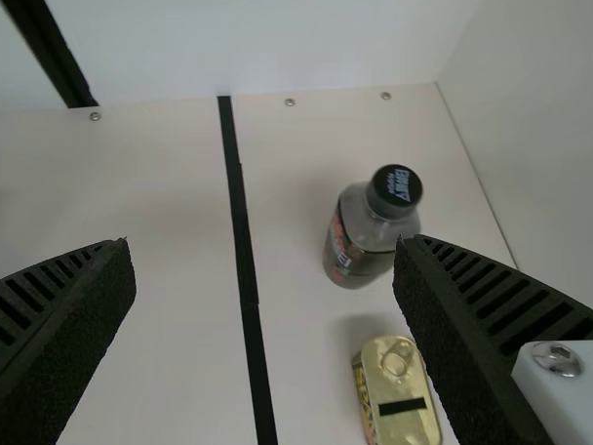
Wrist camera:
[INFO] depth of the bottle @ <364, 240>: 31.0 cm.
[INFO] estimated depth of pixel <203, 33>: 43.7 cm.
[INFO] pixel <53, 401> z distance from camera: 7.2 cm.
[INFO] deeper of pixel <501, 150> and pixel <514, 333>: Pixel <501, 150>.
[INFO] which nearer pixel <347, 418> vs pixel <91, 148>: Pixel <347, 418>.
